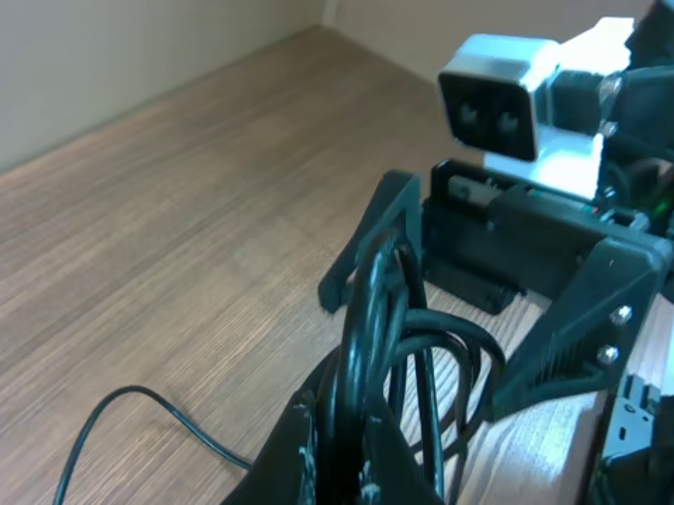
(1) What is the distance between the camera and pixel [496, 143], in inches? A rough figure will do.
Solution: Pixel [496, 143] sits about 8 inches away.
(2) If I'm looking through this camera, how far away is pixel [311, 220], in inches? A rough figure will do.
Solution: It's roughly 24 inches from the lens.
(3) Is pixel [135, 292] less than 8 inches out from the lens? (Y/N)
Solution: N
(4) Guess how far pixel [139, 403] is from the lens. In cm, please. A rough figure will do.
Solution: It's roughly 42 centimetres from the lens.
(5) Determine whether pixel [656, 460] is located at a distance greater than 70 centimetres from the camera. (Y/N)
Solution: N
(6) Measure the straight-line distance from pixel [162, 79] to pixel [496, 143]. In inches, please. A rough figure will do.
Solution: Estimated: 25 inches.
